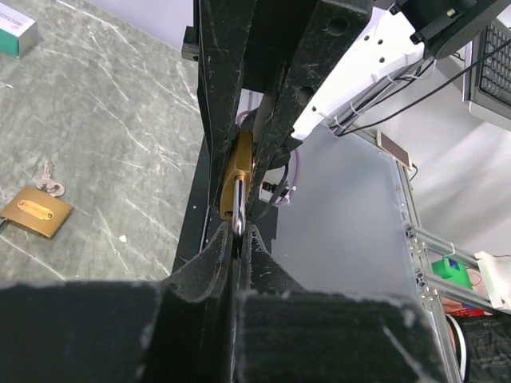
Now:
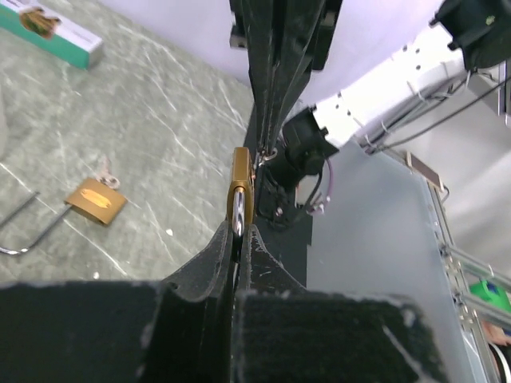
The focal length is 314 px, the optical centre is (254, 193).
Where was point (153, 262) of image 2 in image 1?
[105, 272]
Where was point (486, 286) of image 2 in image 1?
[448, 262]
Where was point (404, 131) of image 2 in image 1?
[374, 112]
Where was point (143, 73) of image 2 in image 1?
[88, 58]
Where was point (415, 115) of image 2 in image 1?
[384, 96]
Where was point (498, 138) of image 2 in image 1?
[465, 116]
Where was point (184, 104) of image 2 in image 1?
[137, 93]
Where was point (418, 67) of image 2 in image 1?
[382, 60]
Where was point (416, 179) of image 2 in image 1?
[385, 159]
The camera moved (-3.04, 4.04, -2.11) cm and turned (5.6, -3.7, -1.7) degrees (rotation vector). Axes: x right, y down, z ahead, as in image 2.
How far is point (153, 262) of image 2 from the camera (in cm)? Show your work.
Same point in image 1: (105, 272)
Lens distortion: small
Corrected for the turn = (105, 272) rotated by (-5.6, 3.7, 1.7) degrees = (123, 299)
Disparity in y = 299 − 262 = 37 px
Pixels from centre = 299 − 193 = 106 px
Depth = (focal length × move down − pixels from centre × move ahead) / disparity = (314 × 4.04 − 106 × (-2.11)) / 37 = (1268.56 − (-223.66)) / 37 = 1492.22 / 37 = 40.3 cm
